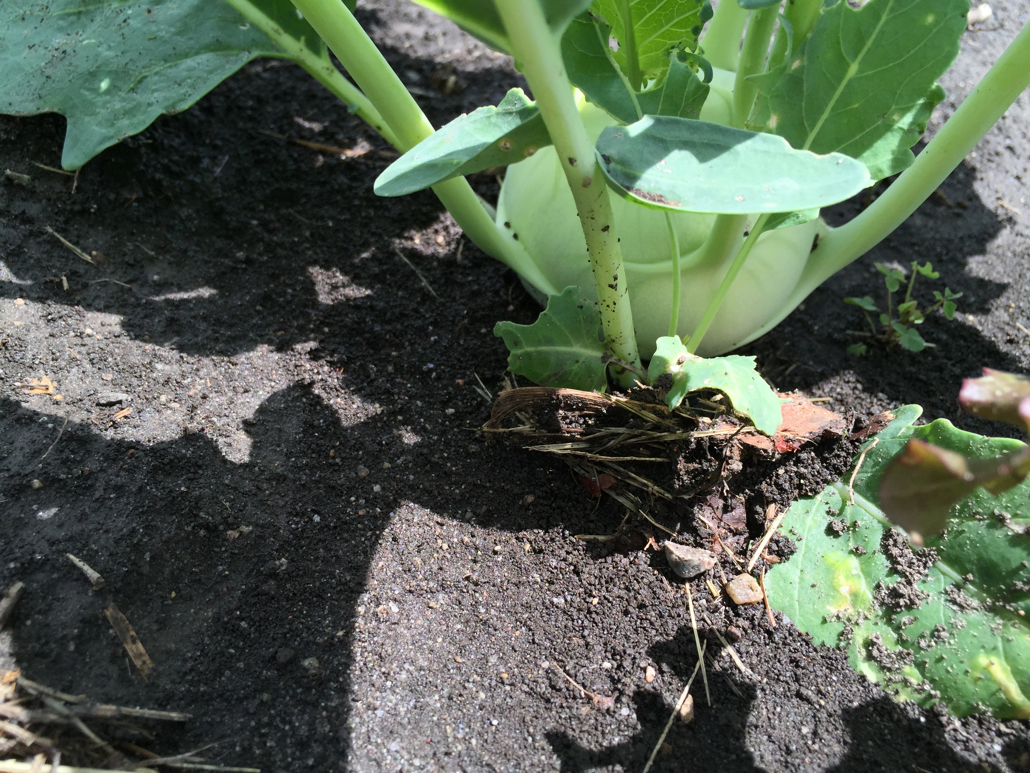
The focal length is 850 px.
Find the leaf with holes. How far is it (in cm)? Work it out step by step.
Pixel: (559, 344)
Endpoints: (493, 334), (606, 348)
Span in pixels = √((606 - 493)² + (348 - 334)²) = 114 px
Real span ≈ 3.4 cm
Distance = focal length × real span / span in pixels = 850 × 3.4 / 114 = 25.4 cm
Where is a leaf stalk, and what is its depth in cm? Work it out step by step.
Pixel: (726, 283)
Endpoints: (689, 351), (765, 213)
Span in pixels = √((765 - 689)² + (351 - 213)²) = 158 px
Real span ≈ 4.6 cm
Distance = focal length × real span / span in pixels = 850 × 4.6 / 158 = 24.7 cm
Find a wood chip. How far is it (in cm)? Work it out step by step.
Pixel: (130, 640)
Endpoints: (109, 606), (148, 673)
Span in pixels = √((148 - 109)² + (673 - 606)²) = 78 px
Real span ≈ 1.9 cm
Distance = focal length × real span / span in pixels = 850 × 1.9 / 78 = 20.7 cm
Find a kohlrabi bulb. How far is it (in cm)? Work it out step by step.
Pixel: (649, 245)
Endpoints: (501, 190), (788, 295)
Span in pixels = √((788 - 501)² + (295 - 190)²) = 306 px
Real span ≈ 9.8 cm
Distance = focal length × real span / span in pixels = 850 × 9.8 / 306 = 27.2 cm
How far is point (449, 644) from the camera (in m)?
0.23
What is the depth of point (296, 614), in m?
0.23
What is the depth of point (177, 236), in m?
0.31
